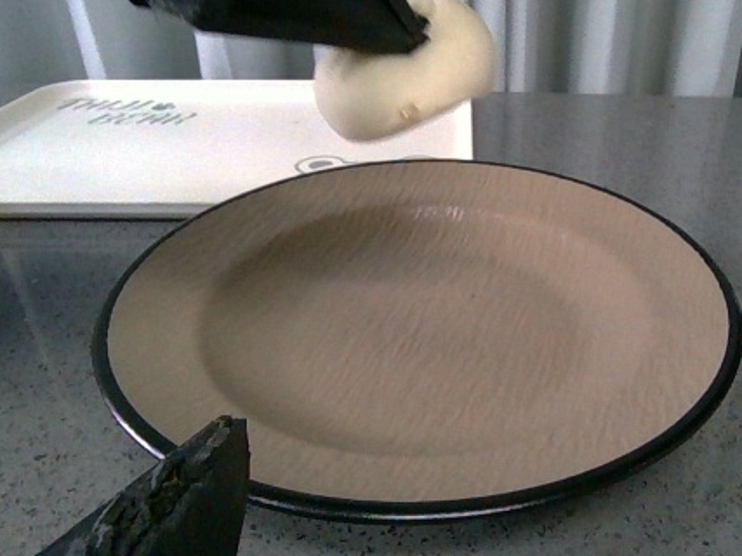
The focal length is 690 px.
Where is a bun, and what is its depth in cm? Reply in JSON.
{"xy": [414, 65], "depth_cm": 24.5}
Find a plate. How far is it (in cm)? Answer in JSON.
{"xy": [424, 329], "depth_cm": 28.4}
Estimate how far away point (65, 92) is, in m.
0.62
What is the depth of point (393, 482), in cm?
17.4
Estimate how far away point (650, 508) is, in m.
0.22
